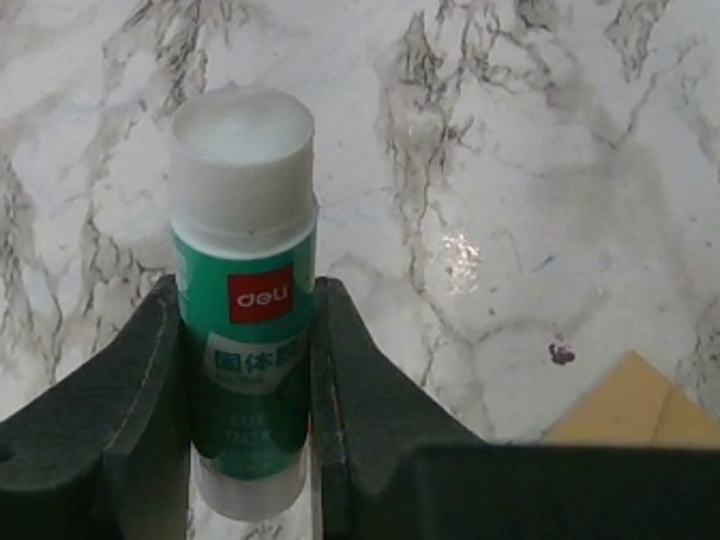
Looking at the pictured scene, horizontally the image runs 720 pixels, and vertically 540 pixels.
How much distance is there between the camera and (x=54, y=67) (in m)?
0.426

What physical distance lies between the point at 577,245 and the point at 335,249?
98 mm

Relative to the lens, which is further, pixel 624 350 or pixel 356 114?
pixel 356 114

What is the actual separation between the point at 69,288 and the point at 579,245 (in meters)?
0.224

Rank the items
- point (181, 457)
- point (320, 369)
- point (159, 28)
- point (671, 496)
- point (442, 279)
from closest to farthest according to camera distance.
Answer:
point (671, 496) < point (181, 457) < point (320, 369) < point (442, 279) < point (159, 28)

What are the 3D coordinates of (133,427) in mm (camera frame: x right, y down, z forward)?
(-22, 15, 83)

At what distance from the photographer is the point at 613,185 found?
1.124 ft

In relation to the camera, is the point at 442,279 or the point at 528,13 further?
the point at 528,13

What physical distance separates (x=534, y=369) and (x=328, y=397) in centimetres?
24.2

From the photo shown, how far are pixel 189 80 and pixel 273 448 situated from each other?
35.3cm

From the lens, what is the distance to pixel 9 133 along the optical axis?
1.371ft

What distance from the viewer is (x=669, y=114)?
1.141 feet

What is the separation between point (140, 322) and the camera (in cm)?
11.6

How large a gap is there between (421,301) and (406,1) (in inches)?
5.85

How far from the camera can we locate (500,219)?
0.348 m

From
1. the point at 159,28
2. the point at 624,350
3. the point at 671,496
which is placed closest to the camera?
the point at 671,496

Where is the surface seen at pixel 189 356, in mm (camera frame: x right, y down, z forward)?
(-21, 11, 105)

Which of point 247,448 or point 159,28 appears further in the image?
point 159,28

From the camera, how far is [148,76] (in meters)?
0.411

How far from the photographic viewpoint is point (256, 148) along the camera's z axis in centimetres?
9.6

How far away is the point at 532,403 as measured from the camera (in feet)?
1.056

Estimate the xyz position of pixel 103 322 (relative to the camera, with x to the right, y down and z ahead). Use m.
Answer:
(-0.114, 0.023, 0.370)

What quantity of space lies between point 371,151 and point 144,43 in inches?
5.54
